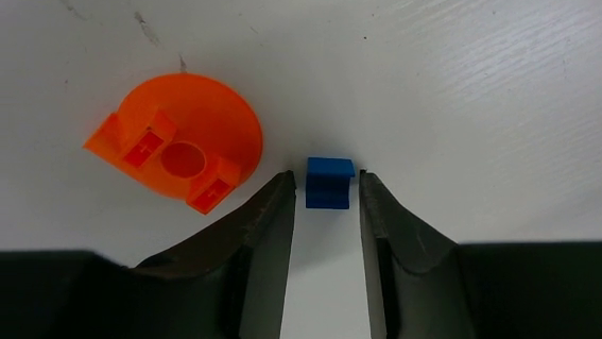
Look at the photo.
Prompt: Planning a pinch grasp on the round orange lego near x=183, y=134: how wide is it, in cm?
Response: 4.5 cm

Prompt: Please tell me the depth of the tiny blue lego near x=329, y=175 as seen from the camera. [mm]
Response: 138 mm

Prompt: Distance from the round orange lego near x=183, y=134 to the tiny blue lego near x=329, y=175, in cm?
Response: 4.8 cm

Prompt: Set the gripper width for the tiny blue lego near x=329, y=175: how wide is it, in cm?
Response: 1.5 cm

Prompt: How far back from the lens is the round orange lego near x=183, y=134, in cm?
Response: 12.7 cm

